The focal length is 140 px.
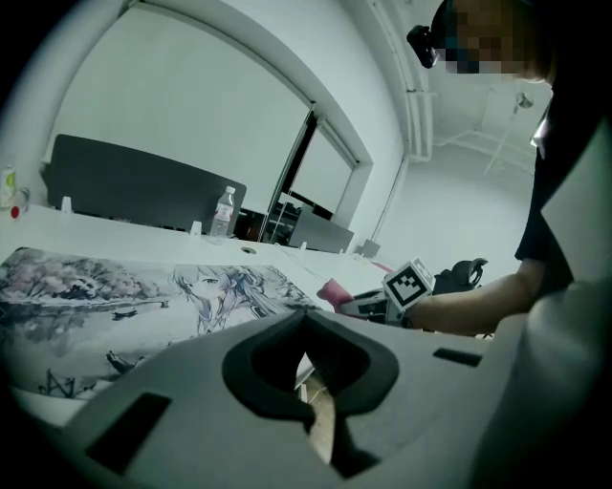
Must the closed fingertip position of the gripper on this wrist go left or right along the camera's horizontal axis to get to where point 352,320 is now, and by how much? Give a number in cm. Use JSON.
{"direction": "right", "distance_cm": 2.3}

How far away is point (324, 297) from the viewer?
1.088ft

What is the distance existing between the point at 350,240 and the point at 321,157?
0.83m

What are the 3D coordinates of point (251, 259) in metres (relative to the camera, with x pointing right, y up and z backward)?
(-0.205, -0.068, -0.536)

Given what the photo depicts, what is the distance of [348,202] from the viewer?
149.5 cm

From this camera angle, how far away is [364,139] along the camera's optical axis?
3.627 feet

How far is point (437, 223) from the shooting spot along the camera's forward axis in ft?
6.08

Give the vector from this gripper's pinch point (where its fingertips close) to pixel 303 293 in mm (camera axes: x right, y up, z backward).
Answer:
(-13, -114, -338)

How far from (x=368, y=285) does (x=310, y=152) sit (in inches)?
41.03

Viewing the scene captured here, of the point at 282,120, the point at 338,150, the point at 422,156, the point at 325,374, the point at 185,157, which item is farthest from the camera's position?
the point at 422,156

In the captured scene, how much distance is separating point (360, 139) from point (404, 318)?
4.517 feet

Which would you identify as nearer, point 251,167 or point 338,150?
point 251,167

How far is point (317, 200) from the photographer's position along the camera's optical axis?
1.30 metres

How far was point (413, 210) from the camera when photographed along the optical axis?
210.0 cm

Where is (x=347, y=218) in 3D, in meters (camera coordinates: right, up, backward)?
(0.449, 0.251, -1.491)

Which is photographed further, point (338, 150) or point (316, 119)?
point (338, 150)

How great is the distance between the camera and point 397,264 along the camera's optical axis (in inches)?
85.57

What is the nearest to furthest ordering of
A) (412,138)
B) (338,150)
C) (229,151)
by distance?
(229,151)
(338,150)
(412,138)

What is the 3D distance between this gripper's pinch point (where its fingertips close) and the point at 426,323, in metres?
0.24

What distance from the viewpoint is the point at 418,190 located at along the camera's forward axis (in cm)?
207.0

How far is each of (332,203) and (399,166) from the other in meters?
1.77

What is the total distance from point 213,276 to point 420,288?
1.481ft

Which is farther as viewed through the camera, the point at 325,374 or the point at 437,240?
the point at 437,240

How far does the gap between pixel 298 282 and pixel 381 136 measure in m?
1.78

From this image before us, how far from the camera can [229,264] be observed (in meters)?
0.43

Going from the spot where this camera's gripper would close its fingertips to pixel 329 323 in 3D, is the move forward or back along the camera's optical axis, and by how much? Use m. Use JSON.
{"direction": "back", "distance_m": 0.025}

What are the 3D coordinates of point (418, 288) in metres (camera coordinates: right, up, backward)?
(0.187, -0.078, -0.198)
